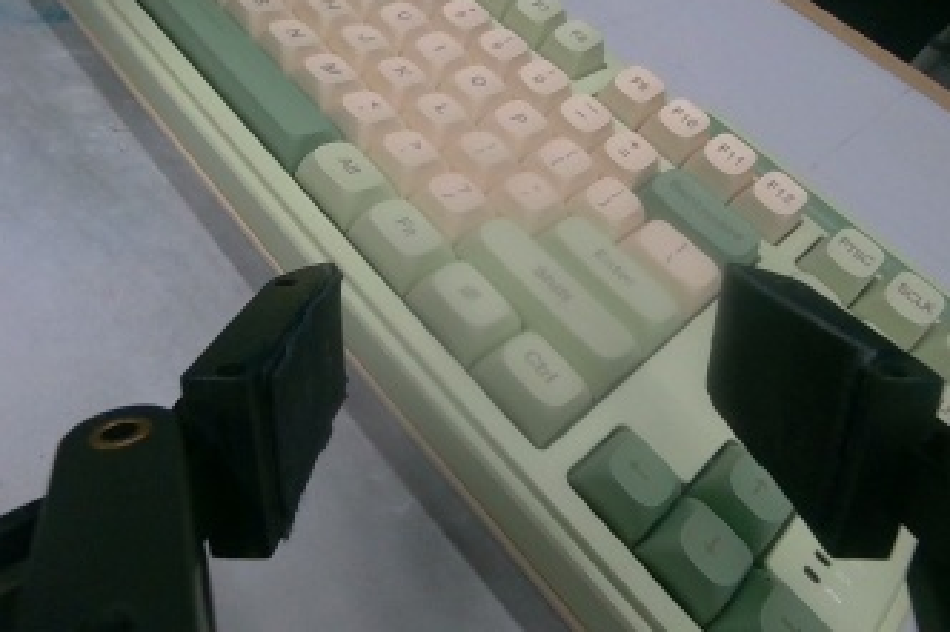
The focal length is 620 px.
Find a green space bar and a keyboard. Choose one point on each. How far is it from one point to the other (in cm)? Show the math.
Green space bar: at (273, 104), depth ≈ 16.5 cm
Keyboard: at (424, 132), depth ≈ 17.7 cm
Offset in the image plane ≈ 4.0 cm
Depth offset = 17.7 - 16.5 = 1.2 cm
Total distance = sqrt(offset in the image plane^2 + depth offset^2) = sqrt(4.0^2 + 1.2^2) = 4.2 cm
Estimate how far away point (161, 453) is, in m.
0.06
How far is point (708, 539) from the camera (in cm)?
12.0
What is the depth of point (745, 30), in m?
0.35
